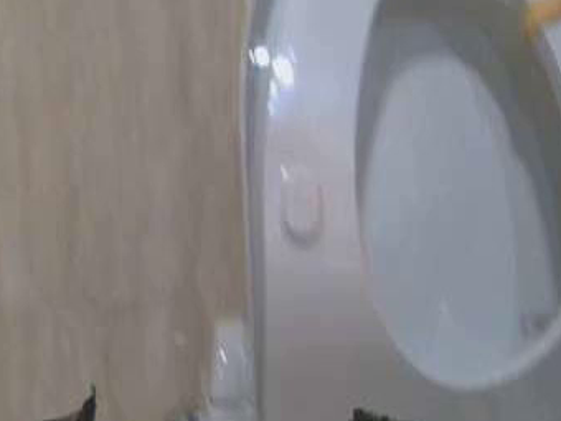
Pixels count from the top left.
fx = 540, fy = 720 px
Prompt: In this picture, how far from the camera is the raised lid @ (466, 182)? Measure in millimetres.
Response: 572

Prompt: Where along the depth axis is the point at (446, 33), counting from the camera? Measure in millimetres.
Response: 574

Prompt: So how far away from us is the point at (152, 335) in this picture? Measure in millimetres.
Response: 726

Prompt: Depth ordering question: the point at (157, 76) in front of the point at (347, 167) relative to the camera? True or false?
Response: false

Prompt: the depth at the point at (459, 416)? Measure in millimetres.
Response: 433

